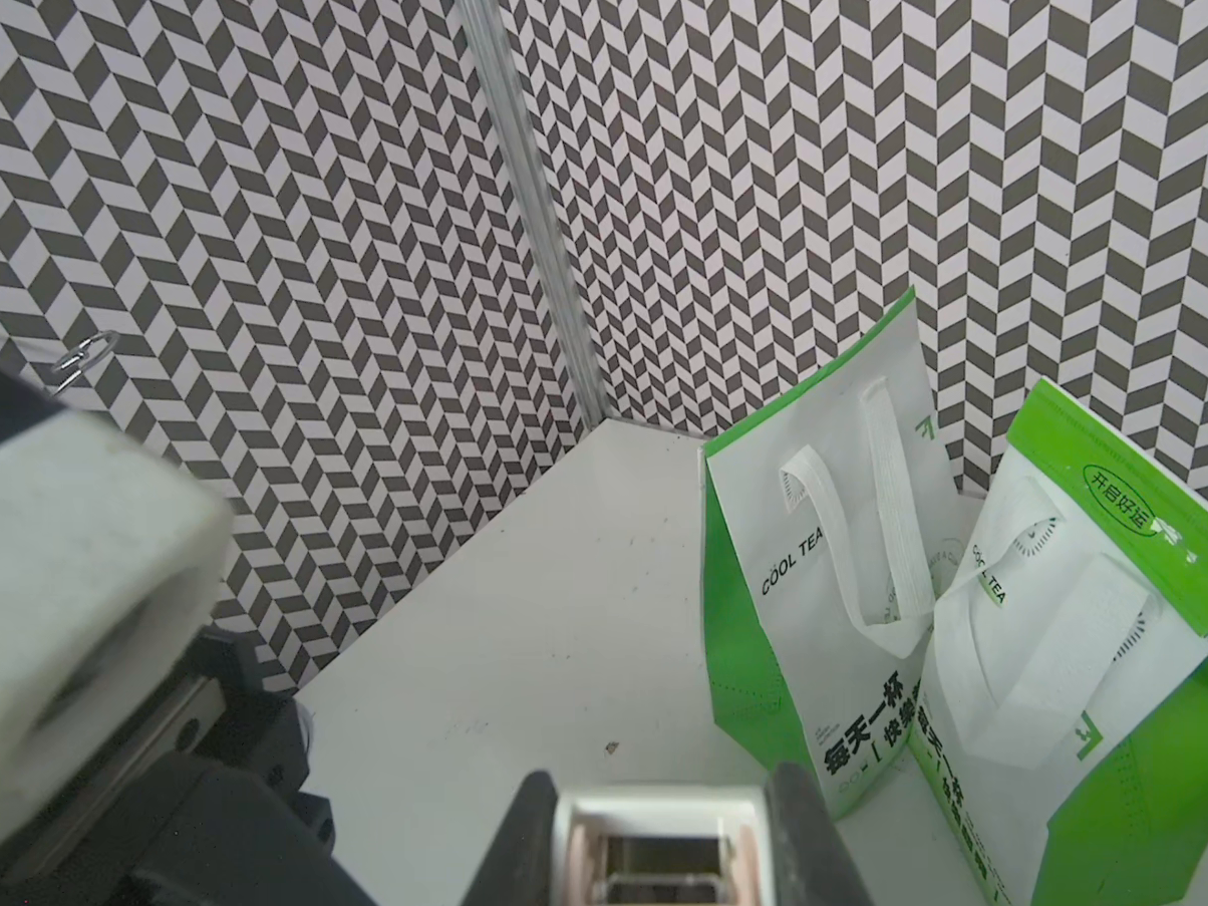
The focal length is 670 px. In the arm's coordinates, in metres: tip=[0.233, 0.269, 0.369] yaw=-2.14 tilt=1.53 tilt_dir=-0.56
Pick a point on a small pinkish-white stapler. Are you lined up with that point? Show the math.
Small pinkish-white stapler: pixel (661, 876)
Spot straight below the gripper: (656, 805)
Error right in the image ≈ 0.001 m
Error up in the image ≈ -0.012 m
Image right, in the arm's axes = (cos(yaw), sin(yaw)) = (cos(-2.14), sin(-2.14)) = (-0.539, -0.842)
Image up, in the arm's axes = (-sin(yaw), cos(yaw)) = (0.842, -0.539)
Move = error right · image right + error up · image up = 0.001 · (-0.539, -0.842) + (-0.012) · (0.842, -0.539) = (-0.011, 0.006) m
Target = tip + move = (0.233, 0.269) + (-0.011, 0.006) = (0.222, 0.275) m
Distance to move = √((-0.011)² + 0.006²) = 0.013 m
Lined up (within 0.02 m)? 0.013 < 0.02, so yes
